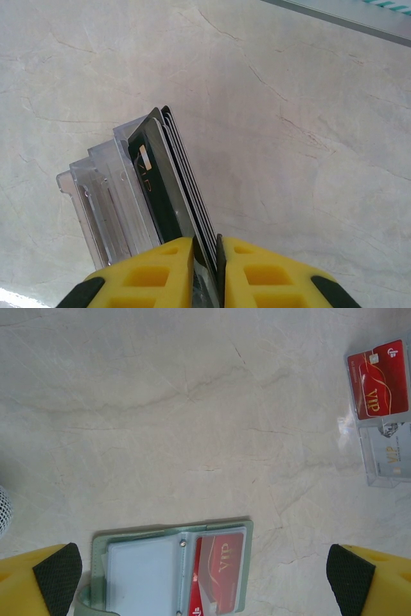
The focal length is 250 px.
Say how far the tool tip is from the red VIP card seen at (221, 568). Reply in plain English.
173 mm.
